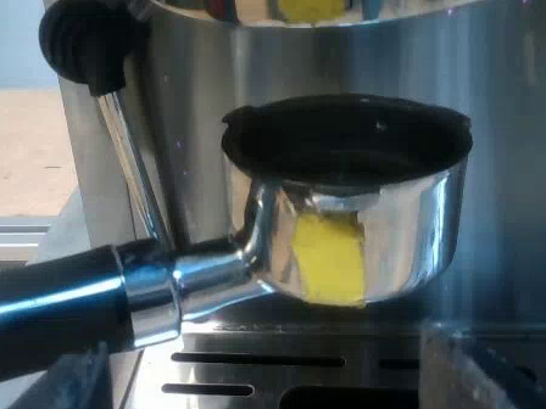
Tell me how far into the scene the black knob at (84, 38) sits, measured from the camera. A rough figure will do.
About 0.23 metres
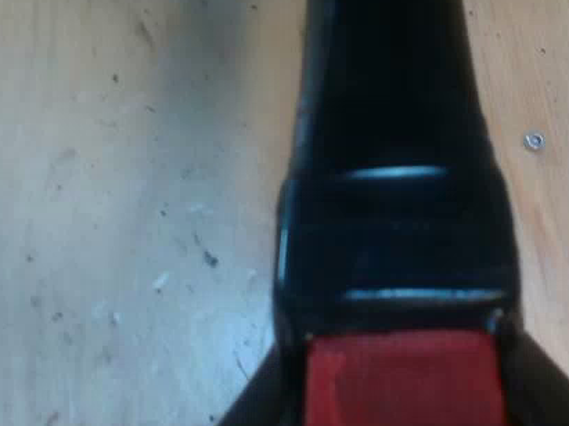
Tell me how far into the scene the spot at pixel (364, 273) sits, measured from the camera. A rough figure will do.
About 0.09 metres
